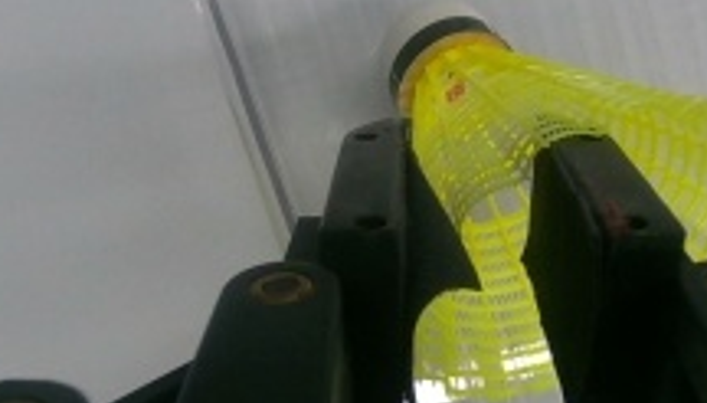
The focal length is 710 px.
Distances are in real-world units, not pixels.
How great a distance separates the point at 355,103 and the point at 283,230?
3.5 cm

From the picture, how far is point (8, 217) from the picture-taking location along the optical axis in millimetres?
167

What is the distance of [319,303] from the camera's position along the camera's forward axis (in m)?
0.076

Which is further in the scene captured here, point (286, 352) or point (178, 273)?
point (178, 273)

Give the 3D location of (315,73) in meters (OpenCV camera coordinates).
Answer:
(-0.008, -0.030, 0.171)

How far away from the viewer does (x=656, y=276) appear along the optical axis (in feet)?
0.261

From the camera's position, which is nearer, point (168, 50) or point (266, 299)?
point (266, 299)

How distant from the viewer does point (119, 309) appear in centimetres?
17.0

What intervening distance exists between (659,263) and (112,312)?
13.0 centimetres

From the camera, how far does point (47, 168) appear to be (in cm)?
16.7

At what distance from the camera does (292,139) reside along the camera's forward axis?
0.171m

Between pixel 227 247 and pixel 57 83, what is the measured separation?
5.1cm

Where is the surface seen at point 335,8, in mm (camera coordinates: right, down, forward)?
(-4, -45, 170)

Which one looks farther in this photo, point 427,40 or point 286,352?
point 427,40

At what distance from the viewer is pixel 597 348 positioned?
8.3cm

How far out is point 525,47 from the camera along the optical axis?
175 mm

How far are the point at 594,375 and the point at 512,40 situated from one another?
109 millimetres

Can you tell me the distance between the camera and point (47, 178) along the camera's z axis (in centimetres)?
16.7

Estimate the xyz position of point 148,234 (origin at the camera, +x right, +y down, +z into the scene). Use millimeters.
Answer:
(-46, 8, 170)
